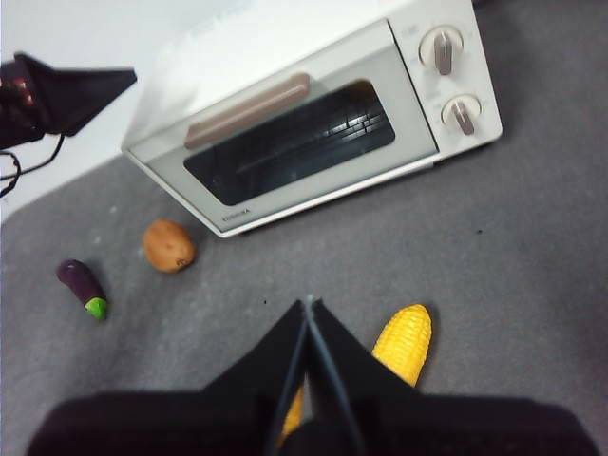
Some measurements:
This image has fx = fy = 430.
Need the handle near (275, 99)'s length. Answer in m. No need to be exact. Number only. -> 0.13
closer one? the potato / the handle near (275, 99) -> handle
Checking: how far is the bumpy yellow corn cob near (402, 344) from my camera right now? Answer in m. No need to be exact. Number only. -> 0.35
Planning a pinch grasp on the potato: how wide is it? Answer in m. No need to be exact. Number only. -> 0.06
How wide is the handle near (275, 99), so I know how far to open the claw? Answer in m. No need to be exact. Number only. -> 0.02
